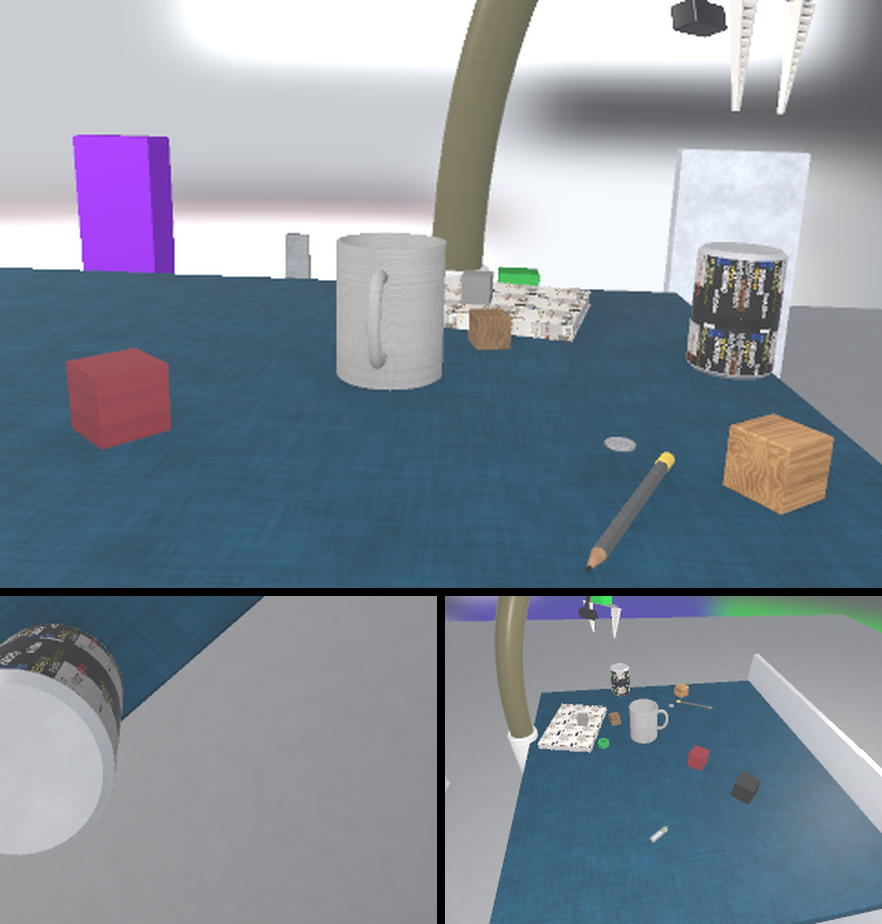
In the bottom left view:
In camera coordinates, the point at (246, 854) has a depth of 1.46m.
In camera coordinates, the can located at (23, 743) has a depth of 0.19m.
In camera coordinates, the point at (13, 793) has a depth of 0.20m.
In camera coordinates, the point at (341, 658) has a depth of 1.30m.
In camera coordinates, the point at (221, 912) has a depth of 1.51m.
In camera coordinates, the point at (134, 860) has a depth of 1.43m.
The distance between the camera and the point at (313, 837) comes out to 1.46m.
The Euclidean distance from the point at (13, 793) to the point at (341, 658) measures 1.17m.
